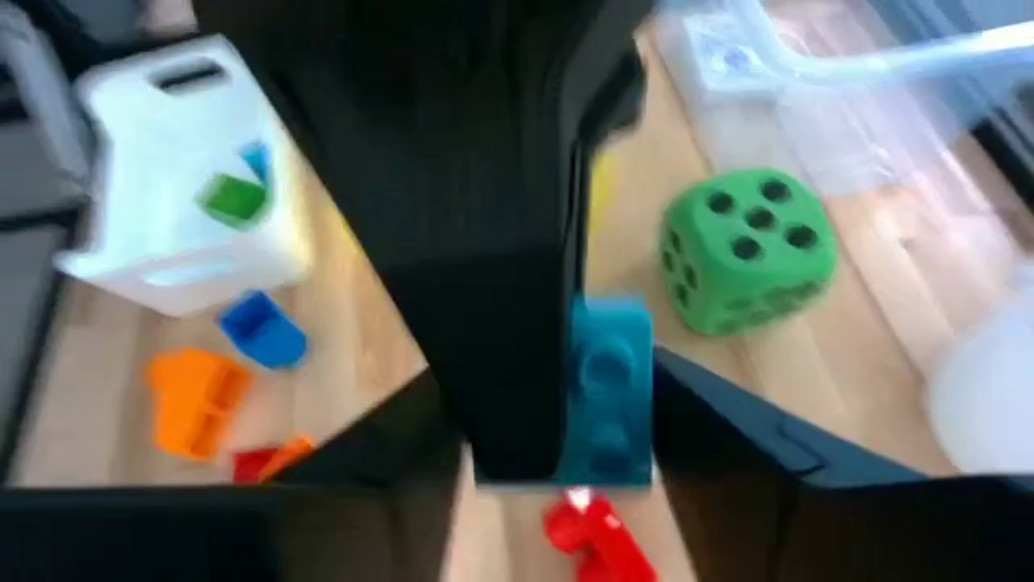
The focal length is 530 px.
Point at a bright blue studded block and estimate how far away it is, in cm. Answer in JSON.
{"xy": [267, 337], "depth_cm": 32.1}
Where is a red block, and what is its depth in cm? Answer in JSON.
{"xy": [587, 531], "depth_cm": 27.9}
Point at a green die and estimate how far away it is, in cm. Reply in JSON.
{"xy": [748, 243], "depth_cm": 29.4}
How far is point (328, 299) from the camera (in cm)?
39.0
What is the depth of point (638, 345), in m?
0.091
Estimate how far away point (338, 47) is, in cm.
6.1
